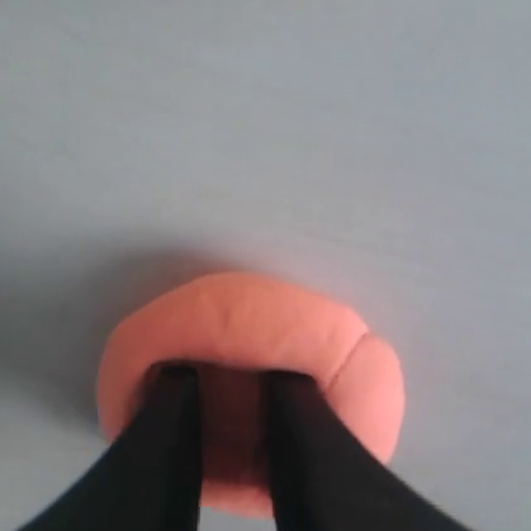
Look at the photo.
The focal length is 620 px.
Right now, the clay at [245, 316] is 0.8 inches from the gripper tips.
